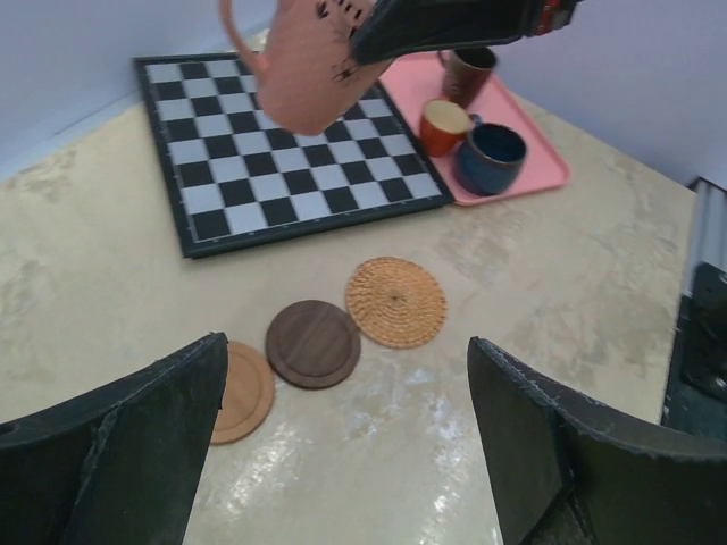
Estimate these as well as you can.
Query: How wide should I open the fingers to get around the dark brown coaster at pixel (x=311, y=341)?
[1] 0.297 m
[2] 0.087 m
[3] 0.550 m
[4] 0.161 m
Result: [2] 0.087 m
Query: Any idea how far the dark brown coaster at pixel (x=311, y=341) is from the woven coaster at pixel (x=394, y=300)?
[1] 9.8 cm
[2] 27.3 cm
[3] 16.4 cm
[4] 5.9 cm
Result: [1] 9.8 cm
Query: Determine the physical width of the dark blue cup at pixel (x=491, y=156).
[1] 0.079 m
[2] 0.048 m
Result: [1] 0.079 m
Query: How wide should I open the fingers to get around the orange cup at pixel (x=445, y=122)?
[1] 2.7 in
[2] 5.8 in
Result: [1] 2.7 in
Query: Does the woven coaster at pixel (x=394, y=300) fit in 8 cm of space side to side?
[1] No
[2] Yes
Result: [1] No
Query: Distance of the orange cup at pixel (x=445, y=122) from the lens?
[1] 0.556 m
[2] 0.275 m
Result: [1] 0.556 m
